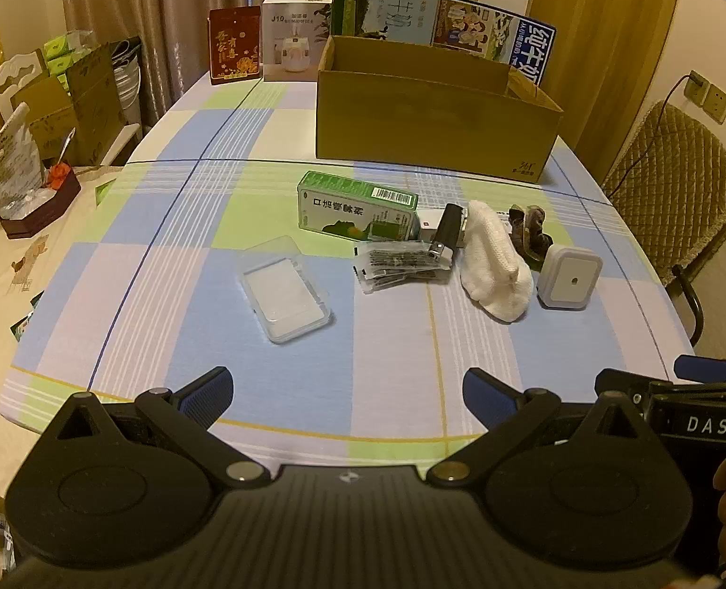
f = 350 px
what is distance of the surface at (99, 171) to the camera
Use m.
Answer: The depth is 0.834 meters.
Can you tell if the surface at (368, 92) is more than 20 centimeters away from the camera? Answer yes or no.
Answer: Yes.
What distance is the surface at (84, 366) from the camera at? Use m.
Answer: 0.235 meters.
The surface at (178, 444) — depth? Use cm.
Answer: Its depth is about 6.6 centimeters.
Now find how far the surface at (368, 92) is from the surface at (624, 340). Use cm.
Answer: Approximately 42.0 centimeters.
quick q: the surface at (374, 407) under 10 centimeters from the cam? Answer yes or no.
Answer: No.
